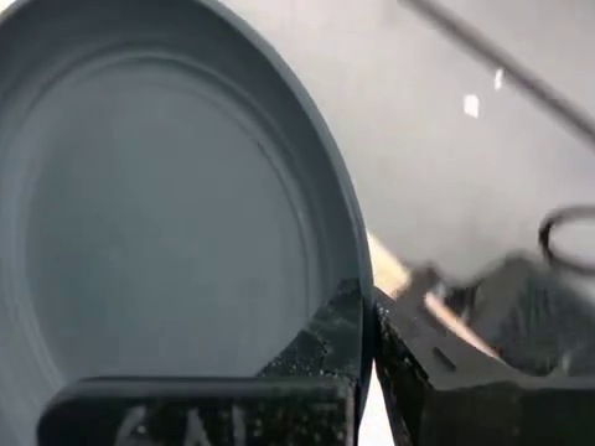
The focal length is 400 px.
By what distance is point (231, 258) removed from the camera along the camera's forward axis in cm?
13.6

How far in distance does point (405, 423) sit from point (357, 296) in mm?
29

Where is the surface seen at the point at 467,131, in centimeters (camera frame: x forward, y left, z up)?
(136.7, -59.7, 31.9)

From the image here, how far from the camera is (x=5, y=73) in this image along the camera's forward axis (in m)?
0.150

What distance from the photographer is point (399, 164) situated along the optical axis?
133.3 centimetres

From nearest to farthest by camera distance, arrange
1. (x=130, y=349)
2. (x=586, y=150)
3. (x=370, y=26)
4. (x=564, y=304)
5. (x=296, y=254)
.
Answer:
1. (x=296, y=254)
2. (x=130, y=349)
3. (x=564, y=304)
4. (x=586, y=150)
5. (x=370, y=26)

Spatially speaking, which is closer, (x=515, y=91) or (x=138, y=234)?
(x=138, y=234)

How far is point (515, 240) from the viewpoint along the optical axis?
3.926ft

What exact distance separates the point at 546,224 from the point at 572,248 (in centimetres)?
10.1

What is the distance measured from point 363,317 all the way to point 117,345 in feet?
0.367

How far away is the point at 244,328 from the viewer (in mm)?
135

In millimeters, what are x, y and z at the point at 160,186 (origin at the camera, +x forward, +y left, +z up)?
(141, 47, 13)

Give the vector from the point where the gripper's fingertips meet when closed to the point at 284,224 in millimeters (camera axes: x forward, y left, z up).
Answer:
(21, 20, 18)

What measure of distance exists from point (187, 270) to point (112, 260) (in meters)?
0.033

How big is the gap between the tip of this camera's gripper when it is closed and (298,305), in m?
0.028

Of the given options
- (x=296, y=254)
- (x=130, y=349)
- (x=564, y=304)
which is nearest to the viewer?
(x=296, y=254)

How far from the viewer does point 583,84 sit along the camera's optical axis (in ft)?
4.632

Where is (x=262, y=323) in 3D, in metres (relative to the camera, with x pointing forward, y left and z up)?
(0.133, 0.012, -0.033)

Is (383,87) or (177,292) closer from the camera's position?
(177,292)

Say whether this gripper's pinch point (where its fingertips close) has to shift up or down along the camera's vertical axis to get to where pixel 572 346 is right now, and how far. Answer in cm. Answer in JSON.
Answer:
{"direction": "down", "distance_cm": 17.0}

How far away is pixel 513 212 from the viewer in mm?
1235

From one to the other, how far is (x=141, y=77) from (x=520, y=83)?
1.625 meters

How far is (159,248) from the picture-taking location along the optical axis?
0.144 metres

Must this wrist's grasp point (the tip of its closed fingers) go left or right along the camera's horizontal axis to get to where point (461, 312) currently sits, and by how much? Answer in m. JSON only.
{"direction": "right", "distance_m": 0.273}

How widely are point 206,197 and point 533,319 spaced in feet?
2.090

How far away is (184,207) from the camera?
13.9 centimetres
